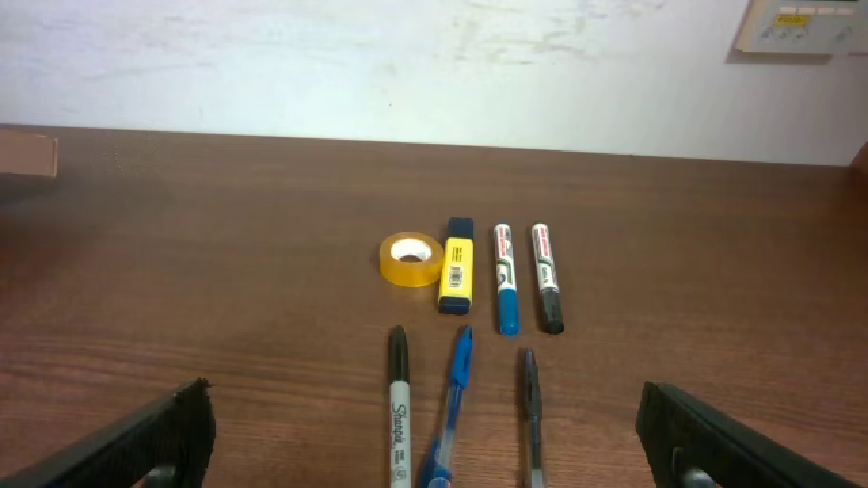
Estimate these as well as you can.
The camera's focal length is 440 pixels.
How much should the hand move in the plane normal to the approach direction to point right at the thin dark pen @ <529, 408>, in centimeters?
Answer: Go 6.1 cm to the right and 13.6 cm down.
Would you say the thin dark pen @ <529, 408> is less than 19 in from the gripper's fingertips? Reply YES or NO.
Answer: YES
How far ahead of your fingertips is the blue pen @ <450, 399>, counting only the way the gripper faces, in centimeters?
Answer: Still 13.8 cm.
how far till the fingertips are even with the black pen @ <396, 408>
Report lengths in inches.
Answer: 5.0 in or so.
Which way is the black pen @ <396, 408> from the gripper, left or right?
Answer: The answer is left.
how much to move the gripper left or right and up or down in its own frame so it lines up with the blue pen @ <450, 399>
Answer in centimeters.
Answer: The sideways and vertical offset from the gripper's axis to the blue pen @ <450, 399> is 1.2 cm to the right and 13.2 cm down.
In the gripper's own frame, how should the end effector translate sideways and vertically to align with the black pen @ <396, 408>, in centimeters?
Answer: To center the black pen @ <396, 408> on the tool axis, the gripper moves 2.1 cm to the left and 13.0 cm down.
